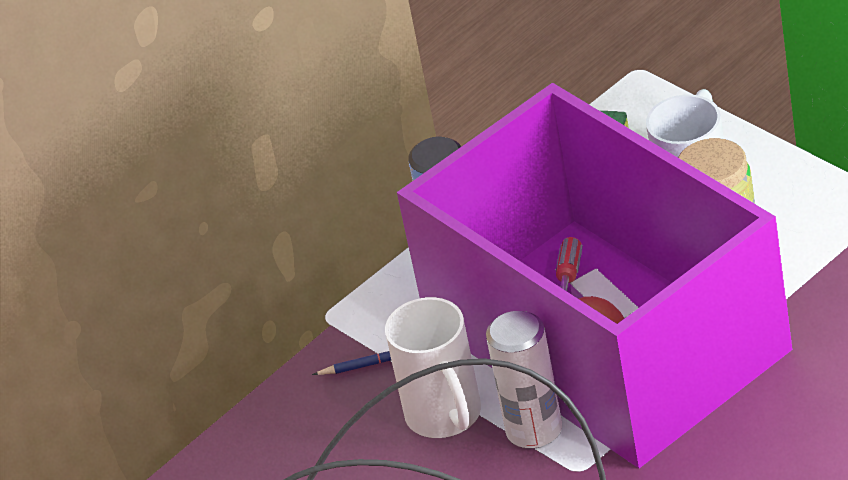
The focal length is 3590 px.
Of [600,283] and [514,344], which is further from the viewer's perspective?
[600,283]

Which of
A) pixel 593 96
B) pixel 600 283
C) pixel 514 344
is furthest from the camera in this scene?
pixel 593 96

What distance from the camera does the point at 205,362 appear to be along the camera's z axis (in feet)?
12.900

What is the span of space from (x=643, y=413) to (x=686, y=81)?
169.6 centimetres

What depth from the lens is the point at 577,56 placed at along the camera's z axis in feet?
16.303

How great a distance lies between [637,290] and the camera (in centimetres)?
345.0

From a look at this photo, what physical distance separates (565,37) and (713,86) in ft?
0.803

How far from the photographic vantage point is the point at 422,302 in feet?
10.920

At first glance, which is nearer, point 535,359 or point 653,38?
point 535,359

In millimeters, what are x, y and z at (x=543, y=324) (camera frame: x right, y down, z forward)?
(109, 77, 3268)

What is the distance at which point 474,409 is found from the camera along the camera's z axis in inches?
131.92

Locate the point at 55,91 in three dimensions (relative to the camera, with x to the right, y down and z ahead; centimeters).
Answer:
(-36.8, -14.8, 359.0)

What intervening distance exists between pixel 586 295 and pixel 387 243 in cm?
69.0

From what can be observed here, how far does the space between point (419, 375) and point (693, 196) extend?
43.2 centimetres

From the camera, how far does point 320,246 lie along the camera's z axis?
4.002 m

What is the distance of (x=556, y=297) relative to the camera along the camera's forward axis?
321.7 cm

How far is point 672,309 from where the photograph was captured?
3.206 m
